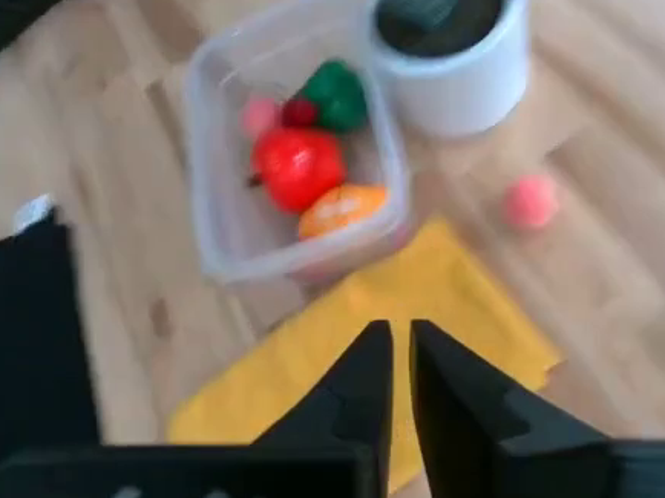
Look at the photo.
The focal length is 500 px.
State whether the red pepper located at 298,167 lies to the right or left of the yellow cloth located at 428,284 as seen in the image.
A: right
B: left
B
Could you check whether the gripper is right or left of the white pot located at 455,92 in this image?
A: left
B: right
A
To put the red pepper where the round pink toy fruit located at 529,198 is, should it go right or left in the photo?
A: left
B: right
B
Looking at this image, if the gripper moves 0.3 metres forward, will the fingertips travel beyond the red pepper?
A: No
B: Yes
B
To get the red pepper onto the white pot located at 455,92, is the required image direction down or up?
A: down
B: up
B
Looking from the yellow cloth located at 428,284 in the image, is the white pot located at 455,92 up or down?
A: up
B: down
A
